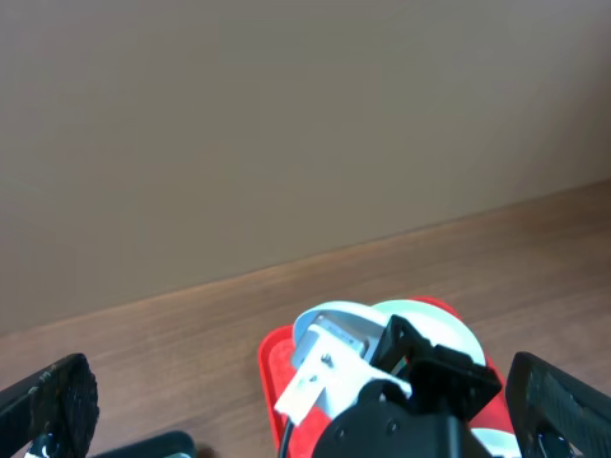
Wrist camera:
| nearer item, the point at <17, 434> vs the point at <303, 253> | the point at <17, 434> |
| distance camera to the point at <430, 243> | 0.763 meters |
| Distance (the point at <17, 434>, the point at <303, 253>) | 0.665 meters |
